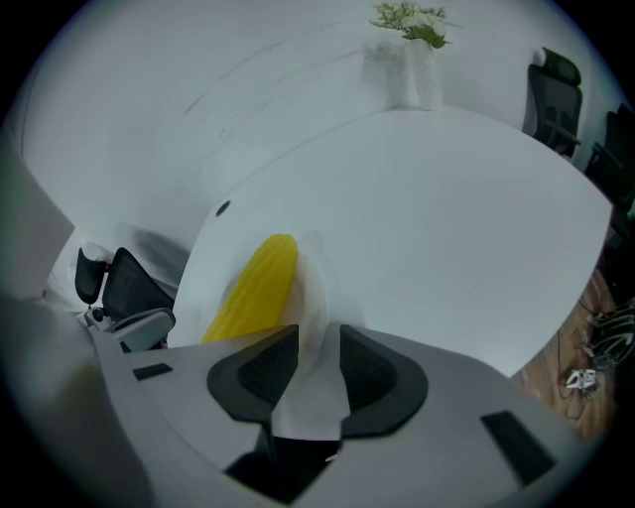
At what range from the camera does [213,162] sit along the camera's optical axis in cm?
42.4

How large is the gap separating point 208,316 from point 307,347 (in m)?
0.169

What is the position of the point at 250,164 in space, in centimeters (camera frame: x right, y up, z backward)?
(-24.1, 31.7, -46.5)

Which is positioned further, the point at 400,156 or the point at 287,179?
the point at 287,179

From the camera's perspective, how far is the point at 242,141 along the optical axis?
400mm

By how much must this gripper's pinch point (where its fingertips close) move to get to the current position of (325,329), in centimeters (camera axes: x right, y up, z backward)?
(1.4, -1.1, -0.9)

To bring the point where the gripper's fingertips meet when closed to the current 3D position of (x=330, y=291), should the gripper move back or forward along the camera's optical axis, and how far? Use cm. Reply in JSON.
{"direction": "forward", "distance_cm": 2.6}

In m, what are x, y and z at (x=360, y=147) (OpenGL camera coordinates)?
(0.089, 0.219, -0.268)

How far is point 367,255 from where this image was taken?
0.136 m

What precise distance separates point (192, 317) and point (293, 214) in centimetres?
25.2

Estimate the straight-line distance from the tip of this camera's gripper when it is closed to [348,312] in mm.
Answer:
33

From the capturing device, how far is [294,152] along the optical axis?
43.1 cm

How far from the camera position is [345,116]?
38.9 cm

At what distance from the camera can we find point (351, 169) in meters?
0.231

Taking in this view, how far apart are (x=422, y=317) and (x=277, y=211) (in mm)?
251

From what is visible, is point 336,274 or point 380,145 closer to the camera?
point 336,274

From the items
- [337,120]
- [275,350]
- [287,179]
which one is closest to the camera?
[275,350]

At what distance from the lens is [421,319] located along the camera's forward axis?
0.088 meters

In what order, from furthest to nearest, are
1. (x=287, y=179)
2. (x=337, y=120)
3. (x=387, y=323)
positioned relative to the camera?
(x=337, y=120) > (x=287, y=179) > (x=387, y=323)

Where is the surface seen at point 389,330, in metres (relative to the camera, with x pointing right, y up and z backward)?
(0.051, -0.056, -0.095)

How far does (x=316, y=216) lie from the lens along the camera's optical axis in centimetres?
20.0

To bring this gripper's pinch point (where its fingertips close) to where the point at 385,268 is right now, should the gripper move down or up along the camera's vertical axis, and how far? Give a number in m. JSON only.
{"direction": "up", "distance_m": 0.039}

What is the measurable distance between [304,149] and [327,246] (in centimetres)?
40.1

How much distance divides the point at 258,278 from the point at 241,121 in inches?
20.68

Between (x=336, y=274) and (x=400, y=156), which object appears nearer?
(x=336, y=274)

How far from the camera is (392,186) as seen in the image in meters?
0.171

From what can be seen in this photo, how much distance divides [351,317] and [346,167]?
242 millimetres
